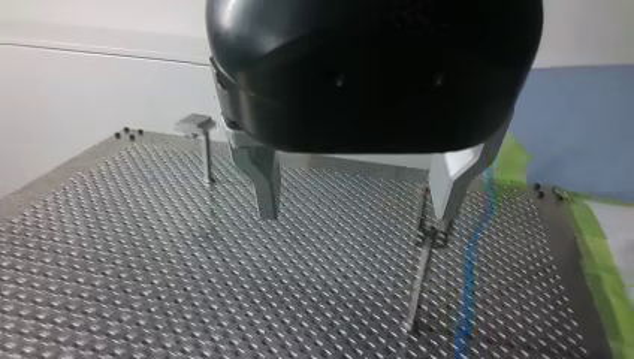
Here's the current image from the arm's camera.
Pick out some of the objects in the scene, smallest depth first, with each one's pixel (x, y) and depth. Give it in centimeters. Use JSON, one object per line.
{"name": "metal rod", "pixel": [426, 247], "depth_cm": 42.2}
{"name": "metal T-shaped peg", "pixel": [195, 126], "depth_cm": 63.8}
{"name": "metal rod", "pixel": [207, 139], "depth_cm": 69.5}

